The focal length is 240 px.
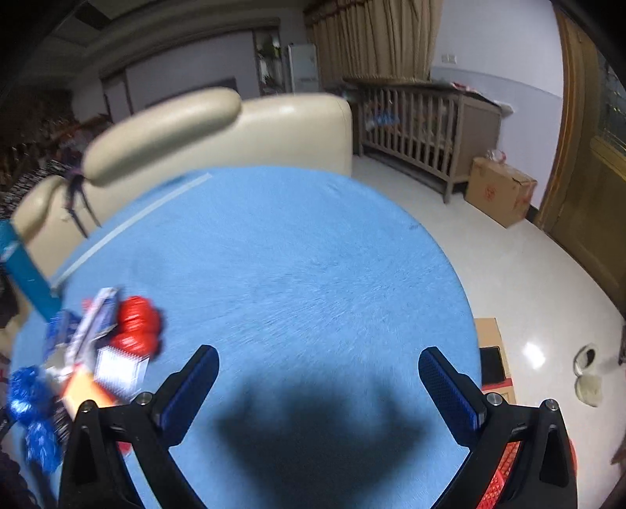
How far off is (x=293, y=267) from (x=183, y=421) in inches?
8.71

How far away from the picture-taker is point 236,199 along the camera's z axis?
1.403 feet

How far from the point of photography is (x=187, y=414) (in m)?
0.069

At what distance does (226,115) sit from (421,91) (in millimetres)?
1527

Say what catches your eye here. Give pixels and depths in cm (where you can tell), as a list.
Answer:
- white-and-blue packet (117, 364)
- crib (423, 129): 145.3 cm
- red bag (137, 325): 18.3 cm
- red basket (505, 478)
- cardboard box (499, 192): 126.1 cm

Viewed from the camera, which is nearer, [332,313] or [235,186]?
[332,313]

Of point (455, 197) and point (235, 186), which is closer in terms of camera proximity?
point (235, 186)

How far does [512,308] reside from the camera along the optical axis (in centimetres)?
87.0

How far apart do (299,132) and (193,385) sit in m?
0.722

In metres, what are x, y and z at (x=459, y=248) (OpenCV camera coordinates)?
(0.819, -0.151, 1.198)

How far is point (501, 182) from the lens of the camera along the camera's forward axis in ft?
3.961

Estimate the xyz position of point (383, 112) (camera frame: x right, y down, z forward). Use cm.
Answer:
(59.8, -145.7, 173.4)

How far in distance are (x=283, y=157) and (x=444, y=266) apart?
0.590 meters

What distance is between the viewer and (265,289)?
254 millimetres

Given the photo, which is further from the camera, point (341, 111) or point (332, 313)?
point (341, 111)

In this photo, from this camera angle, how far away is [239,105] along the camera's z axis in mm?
534

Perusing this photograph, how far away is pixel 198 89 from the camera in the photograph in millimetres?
2799

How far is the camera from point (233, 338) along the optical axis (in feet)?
0.695
